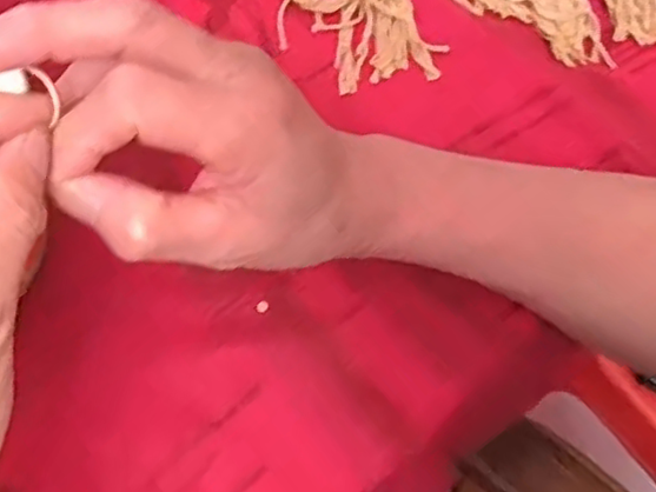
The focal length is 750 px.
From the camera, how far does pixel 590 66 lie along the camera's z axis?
1.538 ft

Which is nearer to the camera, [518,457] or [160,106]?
[160,106]

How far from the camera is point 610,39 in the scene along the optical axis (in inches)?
18.70

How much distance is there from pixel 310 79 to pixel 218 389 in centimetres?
18.5

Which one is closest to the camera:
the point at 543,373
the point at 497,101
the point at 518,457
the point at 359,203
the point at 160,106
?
the point at 160,106

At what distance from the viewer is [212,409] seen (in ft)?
1.296

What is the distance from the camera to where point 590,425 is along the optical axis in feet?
2.823

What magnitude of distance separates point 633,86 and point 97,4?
0.349m

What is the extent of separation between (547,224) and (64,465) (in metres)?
0.259

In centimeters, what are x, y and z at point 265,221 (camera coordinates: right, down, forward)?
(-2.5, -1.0, 28.5)

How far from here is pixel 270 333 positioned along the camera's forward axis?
0.405 m

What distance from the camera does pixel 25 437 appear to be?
14.73 inches

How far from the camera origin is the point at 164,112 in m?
0.244

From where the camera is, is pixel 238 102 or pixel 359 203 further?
pixel 359 203

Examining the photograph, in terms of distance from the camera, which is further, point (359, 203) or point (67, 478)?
point (67, 478)

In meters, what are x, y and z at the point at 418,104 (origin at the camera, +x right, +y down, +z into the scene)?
(0.053, -0.087, 0.451)

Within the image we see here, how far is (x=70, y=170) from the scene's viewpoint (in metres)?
0.256

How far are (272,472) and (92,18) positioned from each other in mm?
249

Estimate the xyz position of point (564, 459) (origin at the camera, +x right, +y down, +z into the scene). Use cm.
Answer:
(20.5, 18.4, 72.4)

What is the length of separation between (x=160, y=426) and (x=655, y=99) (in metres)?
0.346

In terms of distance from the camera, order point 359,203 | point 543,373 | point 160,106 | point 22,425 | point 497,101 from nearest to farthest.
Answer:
1. point 160,106
2. point 359,203
3. point 22,425
4. point 543,373
5. point 497,101

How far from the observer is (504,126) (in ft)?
1.508

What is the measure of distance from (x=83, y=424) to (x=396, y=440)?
0.160 meters
